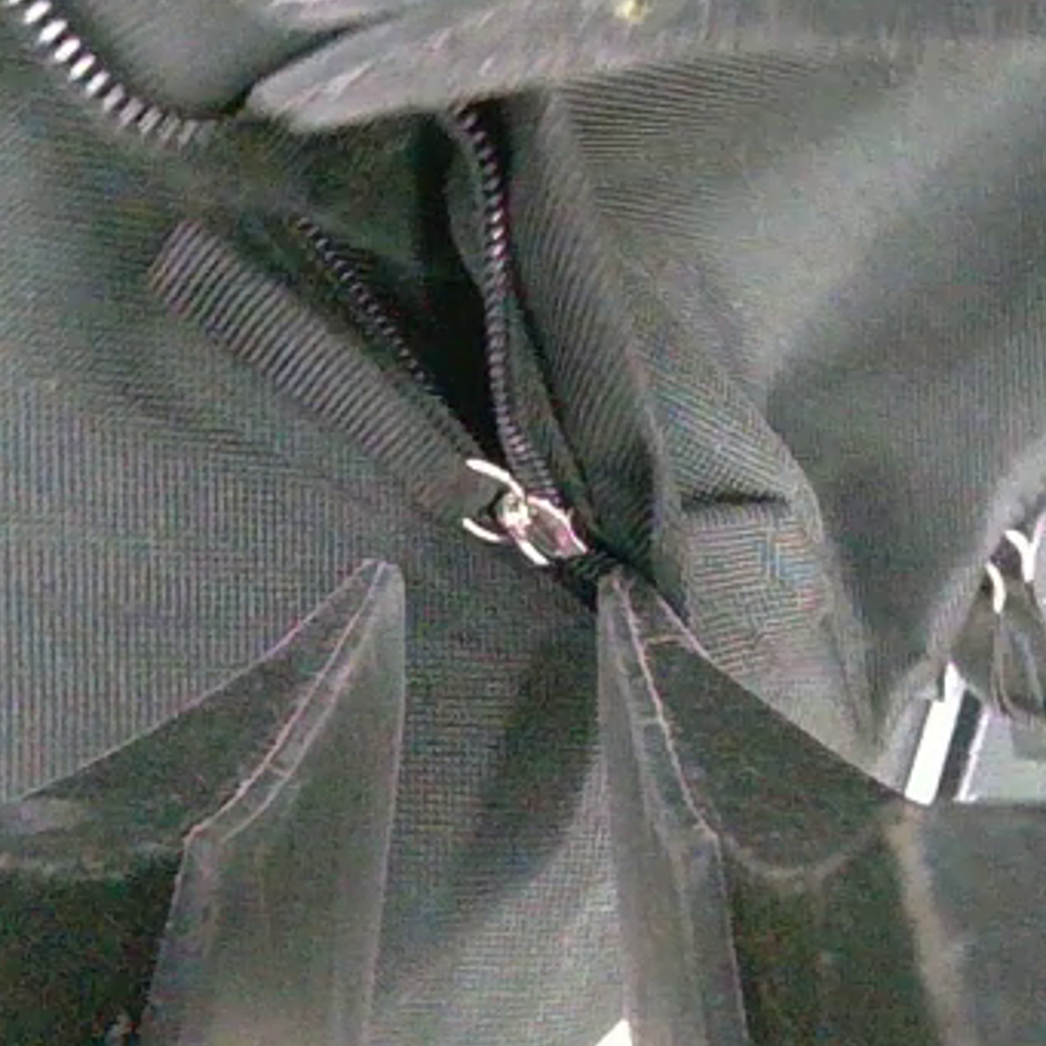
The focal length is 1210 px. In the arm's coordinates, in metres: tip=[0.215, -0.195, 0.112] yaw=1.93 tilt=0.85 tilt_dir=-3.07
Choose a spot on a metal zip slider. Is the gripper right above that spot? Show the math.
Metal zip slider: pixel (532, 519)
Where the gripper would land: (485, 587)
Gap right in the picture ≈ 0.004 m
Gap up in the picture ≈ 0.010 m
Picture right, in the arm's axes = (cos(yaw), sin(yaw)) = (cos(1.93), sin(1.93)) = (-0.352, 0.936)
Picture up, in the arm's axes = (-sin(yaw), cos(yaw)) = (-0.936, -0.352)
Move = gap right × picture right + gap up × picture up = 0.004 × (-0.352, 0.936) + 0.010 × (-0.936, -0.352) = (-0.011, 0.000) m
Target = tip + move = (0.215, -0.195) + (-0.011, 0.000) = (0.204, -0.195) m
Distance to move = √((-0.011)² + 0.000²) = 0.011 m
Lined up (within 0.02 m)? 0.011 < 0.02, so yes
